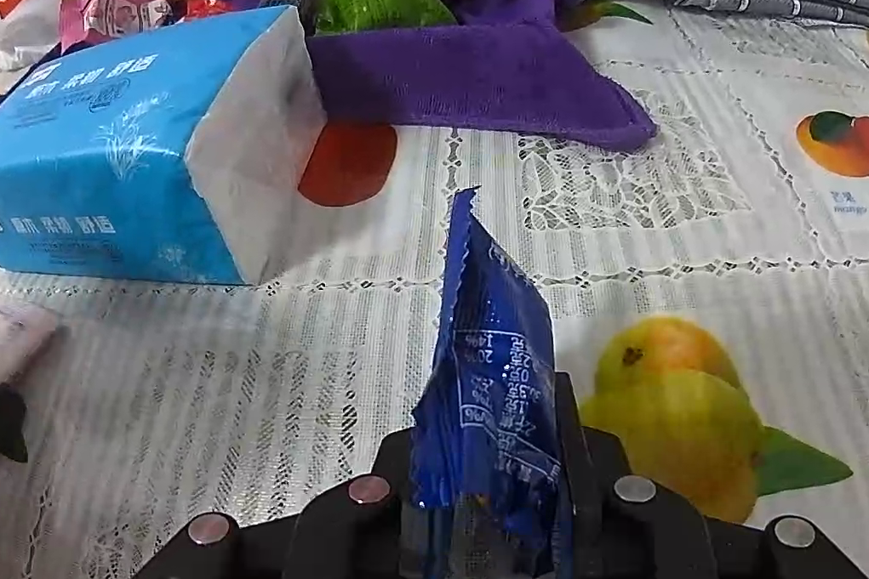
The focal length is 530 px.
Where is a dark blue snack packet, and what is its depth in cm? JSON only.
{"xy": [483, 439], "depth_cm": 7.7}
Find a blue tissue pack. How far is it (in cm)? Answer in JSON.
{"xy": [152, 155], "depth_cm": 11.4}
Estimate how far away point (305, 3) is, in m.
0.20
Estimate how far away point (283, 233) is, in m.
0.17
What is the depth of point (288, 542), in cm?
6.9
